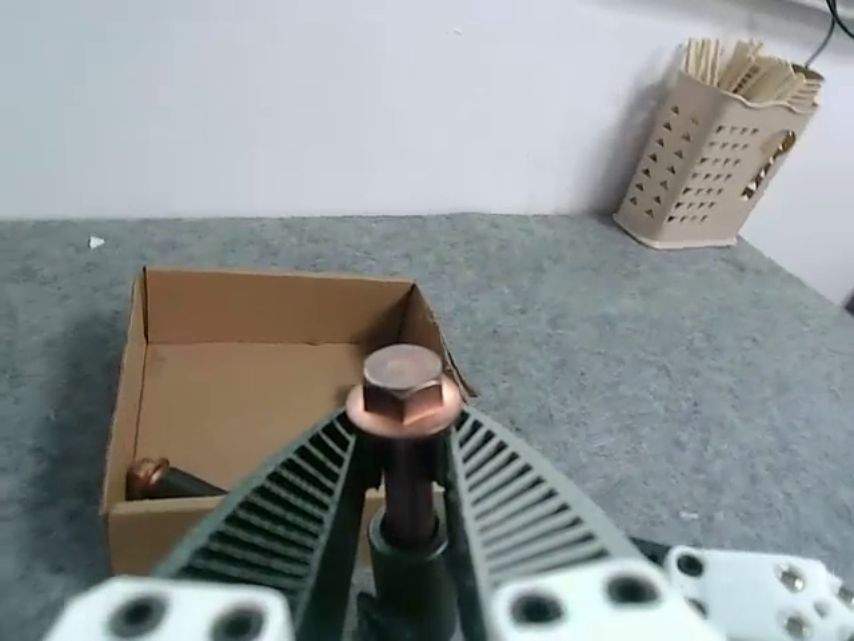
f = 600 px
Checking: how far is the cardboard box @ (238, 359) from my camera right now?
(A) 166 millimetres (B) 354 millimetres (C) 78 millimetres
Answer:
(B) 354 millimetres
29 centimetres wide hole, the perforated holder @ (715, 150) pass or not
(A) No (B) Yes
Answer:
(B) Yes
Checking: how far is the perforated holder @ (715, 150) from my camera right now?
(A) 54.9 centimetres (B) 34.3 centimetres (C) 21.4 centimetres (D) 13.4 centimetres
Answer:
(A) 54.9 centimetres
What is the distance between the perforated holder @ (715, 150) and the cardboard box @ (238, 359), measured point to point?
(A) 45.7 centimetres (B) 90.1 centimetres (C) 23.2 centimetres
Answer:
(A) 45.7 centimetres
